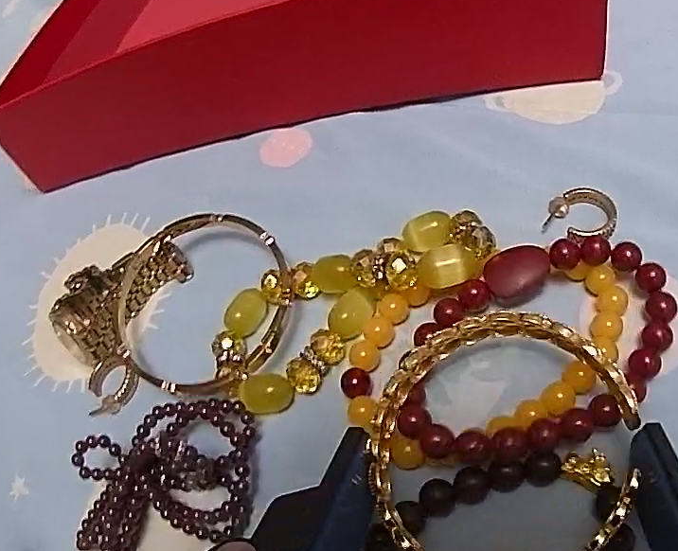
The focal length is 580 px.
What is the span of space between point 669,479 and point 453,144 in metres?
0.123

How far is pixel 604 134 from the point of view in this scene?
6.41 inches

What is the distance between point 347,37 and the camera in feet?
0.569

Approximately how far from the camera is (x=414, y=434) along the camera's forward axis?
0.126 m

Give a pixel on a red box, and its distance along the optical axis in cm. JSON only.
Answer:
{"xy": [350, 40], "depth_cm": 17.5}

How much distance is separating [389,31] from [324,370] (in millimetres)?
103

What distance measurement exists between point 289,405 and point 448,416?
0.041 meters

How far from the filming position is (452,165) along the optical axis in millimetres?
174

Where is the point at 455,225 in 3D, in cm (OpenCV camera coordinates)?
(3.0, -1.3, 15.0)

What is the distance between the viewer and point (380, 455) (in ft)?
0.401

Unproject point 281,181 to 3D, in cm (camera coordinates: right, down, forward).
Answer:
(-2.0, -3.1, 19.3)

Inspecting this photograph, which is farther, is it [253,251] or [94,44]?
[94,44]

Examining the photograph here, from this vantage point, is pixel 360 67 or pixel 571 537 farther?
pixel 360 67

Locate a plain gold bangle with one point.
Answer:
(218, 314)

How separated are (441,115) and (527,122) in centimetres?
2.9

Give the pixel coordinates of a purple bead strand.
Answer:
(170, 480)

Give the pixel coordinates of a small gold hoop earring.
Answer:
[587, 220]

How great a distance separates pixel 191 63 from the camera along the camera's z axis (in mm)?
185

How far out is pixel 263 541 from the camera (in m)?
0.088

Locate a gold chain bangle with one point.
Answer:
(511, 466)

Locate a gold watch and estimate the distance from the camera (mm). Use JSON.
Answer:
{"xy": [99, 305], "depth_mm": 178}

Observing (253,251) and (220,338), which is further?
(253,251)

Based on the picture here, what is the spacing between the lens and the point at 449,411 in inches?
5.19
